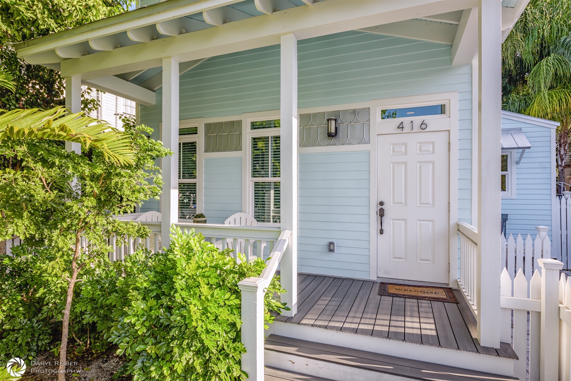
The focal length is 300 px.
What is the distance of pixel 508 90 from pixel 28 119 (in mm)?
15131

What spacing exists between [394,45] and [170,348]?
4093 mm

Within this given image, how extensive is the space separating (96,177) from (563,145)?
43.0ft

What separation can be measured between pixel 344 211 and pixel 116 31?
131 inches

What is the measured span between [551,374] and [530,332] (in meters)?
0.29

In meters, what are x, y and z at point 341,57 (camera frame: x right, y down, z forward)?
(0.77, -1.83, 4.16)

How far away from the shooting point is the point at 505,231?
6.65 meters

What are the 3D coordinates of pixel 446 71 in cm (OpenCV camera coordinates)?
(196, -144, 367)

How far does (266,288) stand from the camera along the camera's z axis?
2.27 metres

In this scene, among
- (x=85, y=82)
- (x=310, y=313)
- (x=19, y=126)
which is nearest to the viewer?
(x=19, y=126)

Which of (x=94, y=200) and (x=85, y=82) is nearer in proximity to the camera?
(x=94, y=200)

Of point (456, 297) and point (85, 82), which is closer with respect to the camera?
point (456, 297)

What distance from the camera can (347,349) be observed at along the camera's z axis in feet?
8.20

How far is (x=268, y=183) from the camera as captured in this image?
4.69m

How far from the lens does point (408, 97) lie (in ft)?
12.5

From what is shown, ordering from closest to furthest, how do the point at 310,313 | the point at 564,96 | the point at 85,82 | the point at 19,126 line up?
the point at 19,126
the point at 310,313
the point at 85,82
the point at 564,96

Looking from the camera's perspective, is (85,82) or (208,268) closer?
(208,268)

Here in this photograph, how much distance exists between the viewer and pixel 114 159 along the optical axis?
2328 mm

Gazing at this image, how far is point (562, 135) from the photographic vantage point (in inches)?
388

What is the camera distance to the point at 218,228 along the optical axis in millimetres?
3117

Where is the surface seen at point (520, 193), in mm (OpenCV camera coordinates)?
(5016, 71, 6453)

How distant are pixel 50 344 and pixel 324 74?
14.6 feet

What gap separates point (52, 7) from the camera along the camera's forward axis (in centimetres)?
416
